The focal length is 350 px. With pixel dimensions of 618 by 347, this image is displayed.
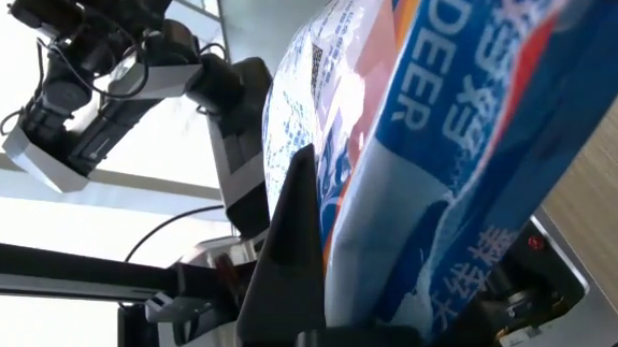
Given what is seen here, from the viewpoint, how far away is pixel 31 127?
0.519 metres

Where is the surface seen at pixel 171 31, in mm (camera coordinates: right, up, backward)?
(-185, 191, -473)

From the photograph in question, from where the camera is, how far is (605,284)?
0.281 meters

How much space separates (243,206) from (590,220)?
0.391 m

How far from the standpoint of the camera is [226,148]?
0.545 metres

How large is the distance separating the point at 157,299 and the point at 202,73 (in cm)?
31.6

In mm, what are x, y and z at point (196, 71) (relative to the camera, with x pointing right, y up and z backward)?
(-161, 146, -501)

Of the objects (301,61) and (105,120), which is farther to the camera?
(105,120)

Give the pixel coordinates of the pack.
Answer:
[449, 148]

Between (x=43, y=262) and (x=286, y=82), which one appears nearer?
(x=286, y=82)

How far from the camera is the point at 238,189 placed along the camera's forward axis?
1.656ft

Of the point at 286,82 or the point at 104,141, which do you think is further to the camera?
the point at 104,141

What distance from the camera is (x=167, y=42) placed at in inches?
18.28

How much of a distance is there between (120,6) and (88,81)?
11.4cm

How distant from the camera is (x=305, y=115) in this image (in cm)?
11.9

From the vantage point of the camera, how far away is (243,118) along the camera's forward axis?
0.543 meters

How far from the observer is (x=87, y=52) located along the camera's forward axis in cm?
44.4

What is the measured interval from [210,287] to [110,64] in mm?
317
